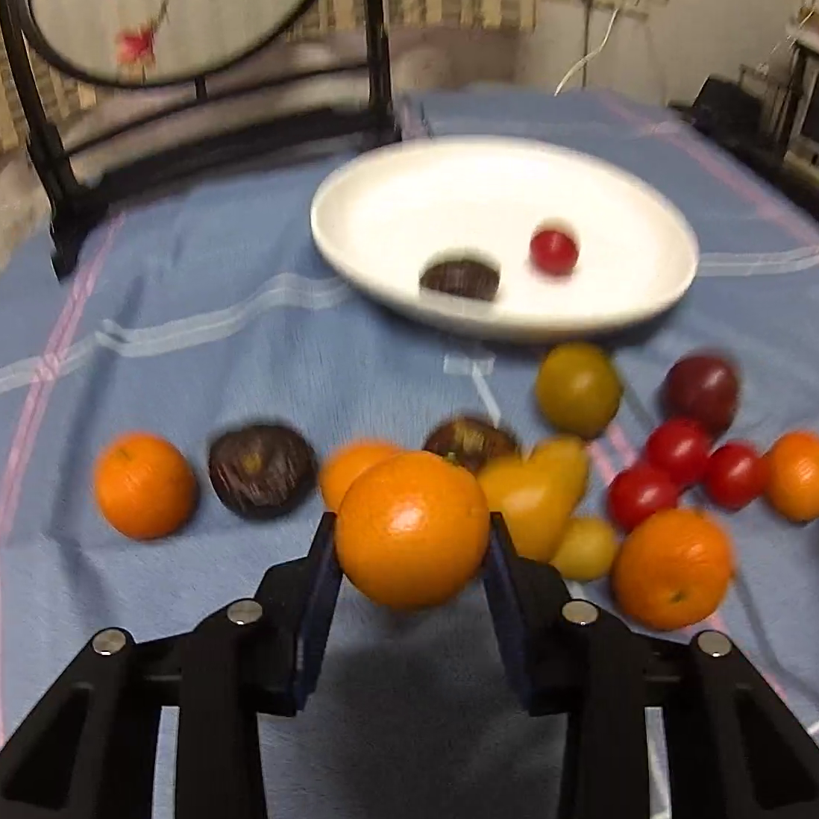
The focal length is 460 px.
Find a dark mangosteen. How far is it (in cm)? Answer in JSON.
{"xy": [460, 279], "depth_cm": 22.7}
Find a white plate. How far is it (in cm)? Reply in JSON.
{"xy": [462, 192], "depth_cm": 33.6}
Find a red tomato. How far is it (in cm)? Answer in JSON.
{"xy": [553, 249], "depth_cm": 24.7}
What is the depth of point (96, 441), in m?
0.201
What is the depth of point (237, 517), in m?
0.180
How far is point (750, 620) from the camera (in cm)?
13.6
